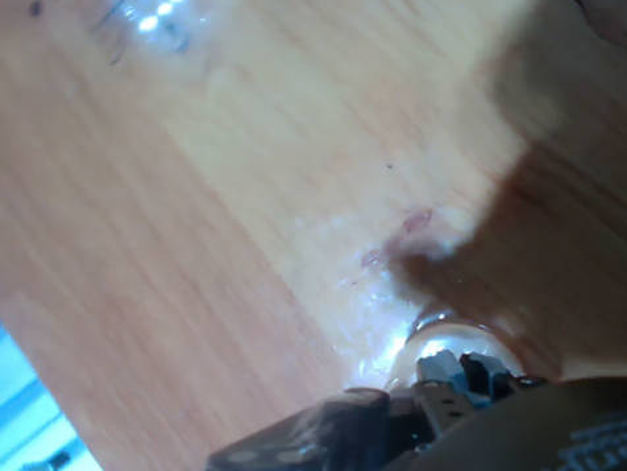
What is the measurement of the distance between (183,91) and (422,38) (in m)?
0.144

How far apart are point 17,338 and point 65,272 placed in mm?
53

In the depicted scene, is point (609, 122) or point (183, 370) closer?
point (609, 122)

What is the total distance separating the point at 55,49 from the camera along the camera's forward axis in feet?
1.256

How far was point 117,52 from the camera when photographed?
37.3 centimetres

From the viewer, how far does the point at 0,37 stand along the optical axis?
0.392 m

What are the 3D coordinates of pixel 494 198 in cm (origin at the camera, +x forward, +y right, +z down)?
(32.1, 9.9, -2.0)

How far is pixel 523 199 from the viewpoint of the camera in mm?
317

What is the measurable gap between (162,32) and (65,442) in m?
0.259

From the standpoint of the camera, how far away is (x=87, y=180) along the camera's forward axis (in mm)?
379

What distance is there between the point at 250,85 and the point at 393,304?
0.499 ft

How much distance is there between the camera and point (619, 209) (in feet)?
1.002

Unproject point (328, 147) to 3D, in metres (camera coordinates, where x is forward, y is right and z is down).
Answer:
(0.343, 0.009, -0.051)

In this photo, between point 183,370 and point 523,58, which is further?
point 183,370

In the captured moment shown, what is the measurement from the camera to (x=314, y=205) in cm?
34.6

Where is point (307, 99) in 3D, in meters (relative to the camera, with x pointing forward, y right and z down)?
(0.346, -0.003, -0.078)

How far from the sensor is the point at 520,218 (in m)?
0.318

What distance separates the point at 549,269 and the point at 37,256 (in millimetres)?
308

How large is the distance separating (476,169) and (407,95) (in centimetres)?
5.7

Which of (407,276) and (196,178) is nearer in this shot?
(407,276)

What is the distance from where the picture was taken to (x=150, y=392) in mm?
371
